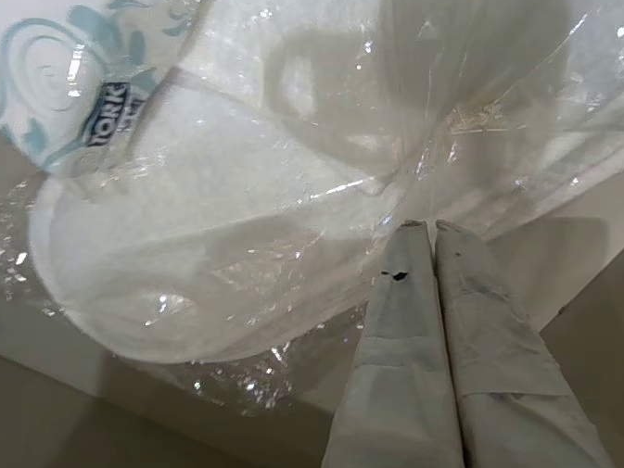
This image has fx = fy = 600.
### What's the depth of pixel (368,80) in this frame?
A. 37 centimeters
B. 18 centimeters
B

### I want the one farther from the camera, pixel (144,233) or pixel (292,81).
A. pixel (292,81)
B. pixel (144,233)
B

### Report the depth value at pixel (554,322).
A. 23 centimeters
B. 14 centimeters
A

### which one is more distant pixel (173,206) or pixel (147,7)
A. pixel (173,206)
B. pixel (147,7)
A

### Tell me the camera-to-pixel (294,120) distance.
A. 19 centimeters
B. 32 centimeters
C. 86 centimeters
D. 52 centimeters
A

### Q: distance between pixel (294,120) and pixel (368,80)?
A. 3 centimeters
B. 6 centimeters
A

